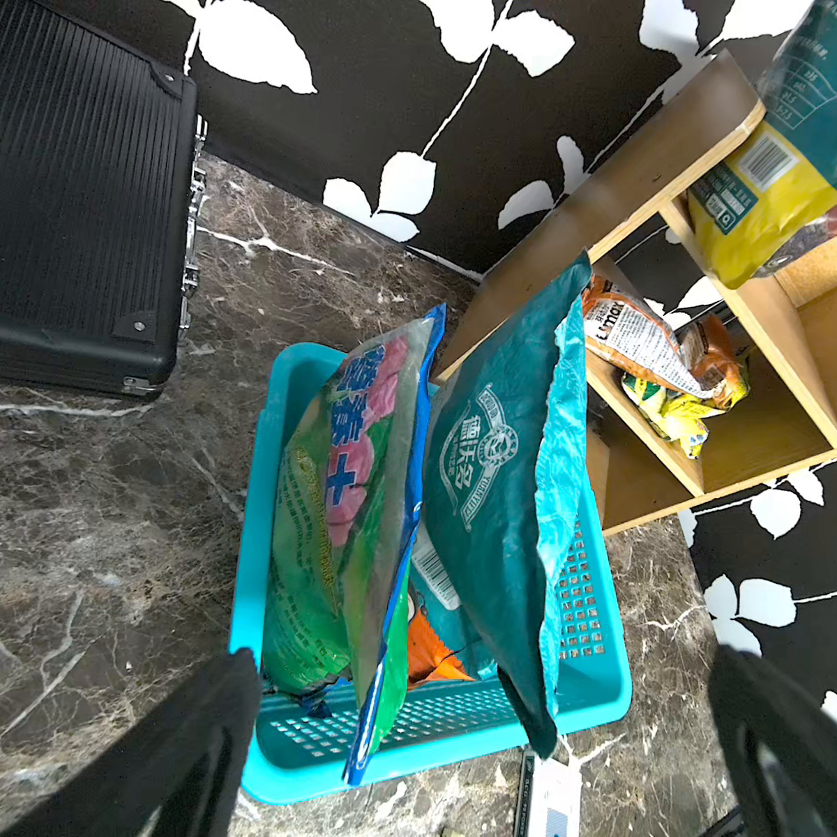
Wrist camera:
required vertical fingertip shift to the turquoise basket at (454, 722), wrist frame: Down: 0.249 metres
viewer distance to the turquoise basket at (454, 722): 0.333 metres
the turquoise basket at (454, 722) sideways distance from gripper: Left: 0.023 metres
